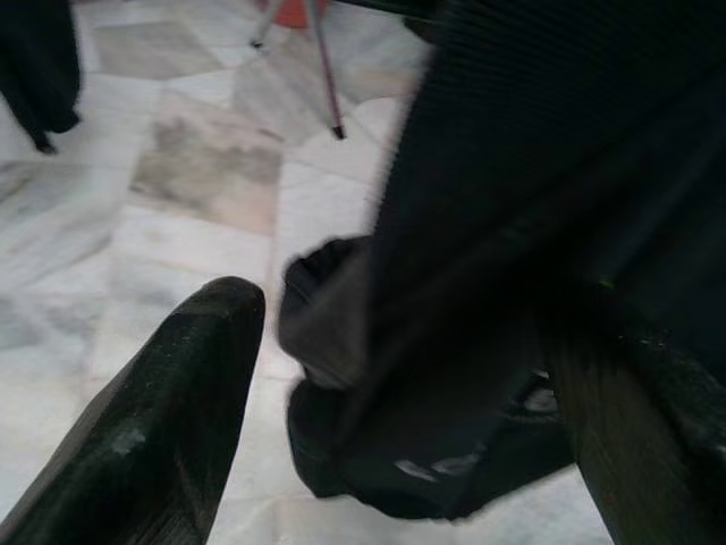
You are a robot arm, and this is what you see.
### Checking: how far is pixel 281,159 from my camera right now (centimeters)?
102.2

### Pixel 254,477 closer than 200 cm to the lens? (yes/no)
yes

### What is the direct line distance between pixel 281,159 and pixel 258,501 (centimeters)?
68.3

